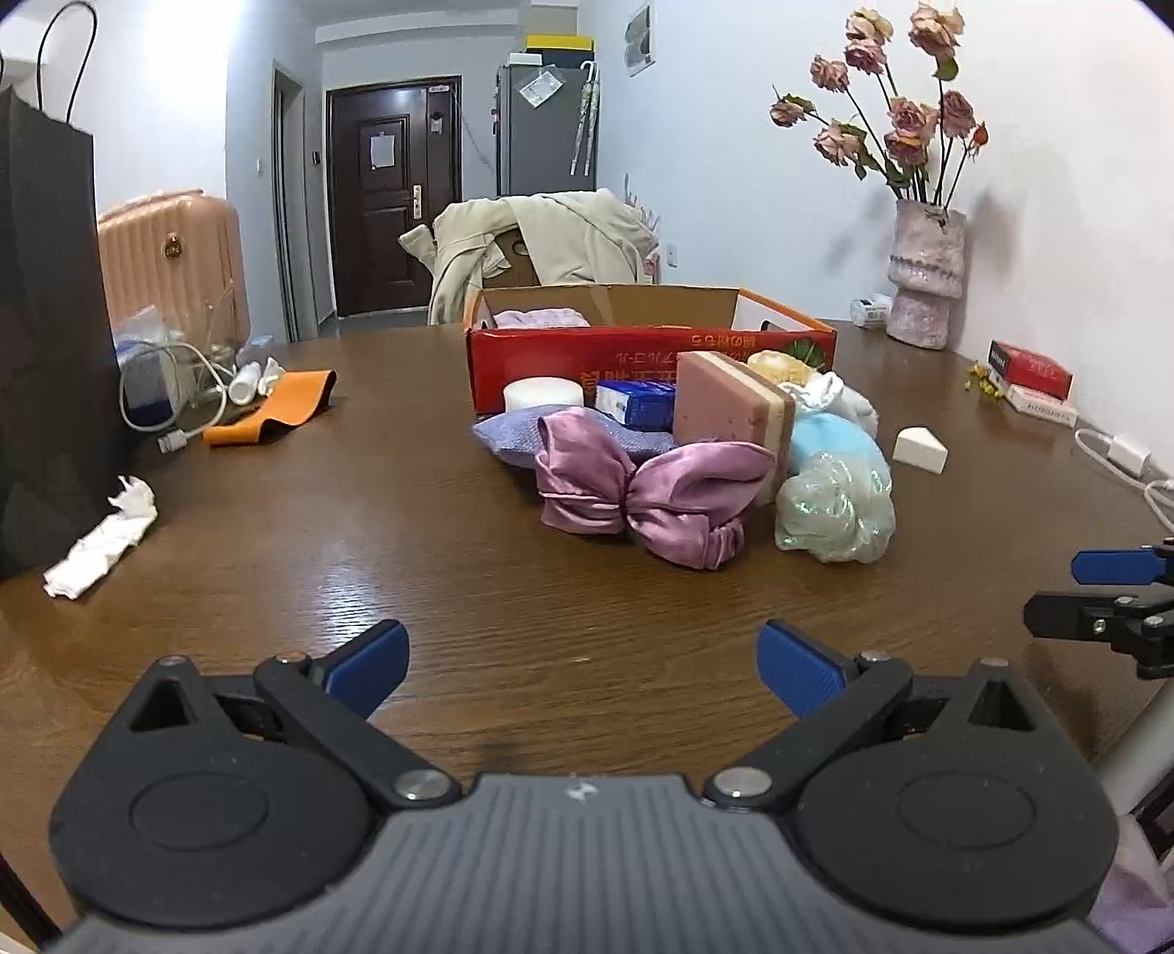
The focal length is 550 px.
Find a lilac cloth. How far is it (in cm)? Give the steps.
Pixel: (682, 501)
Edge pixels: (537, 467), (744, 510)
Size in pixels = √((744 - 537)² + (510 - 467)²) = 211 px
Real size ≈ 10.5 cm
Depth = focal length · real size / size in pixels = 550 · 10.5 / 211 = 27.4 cm
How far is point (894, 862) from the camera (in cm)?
4.0
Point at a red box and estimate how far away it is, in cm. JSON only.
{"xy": [1025, 369], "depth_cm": 51.2}
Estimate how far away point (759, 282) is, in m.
1.378
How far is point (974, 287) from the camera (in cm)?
68.4
